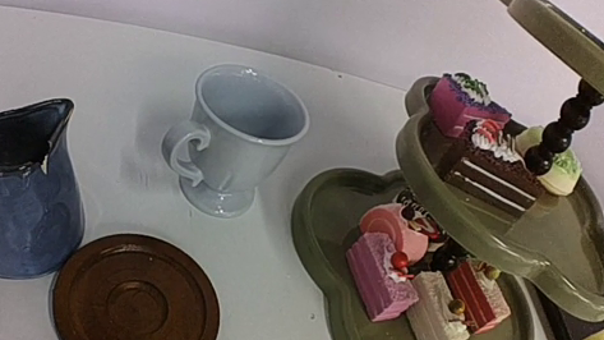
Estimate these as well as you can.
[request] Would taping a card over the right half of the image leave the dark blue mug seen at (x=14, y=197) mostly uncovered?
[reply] Yes.
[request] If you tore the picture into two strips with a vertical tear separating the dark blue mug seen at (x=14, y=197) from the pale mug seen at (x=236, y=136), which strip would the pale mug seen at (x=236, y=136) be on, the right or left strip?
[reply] Right.
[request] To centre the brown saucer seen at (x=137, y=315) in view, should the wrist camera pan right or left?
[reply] Left.
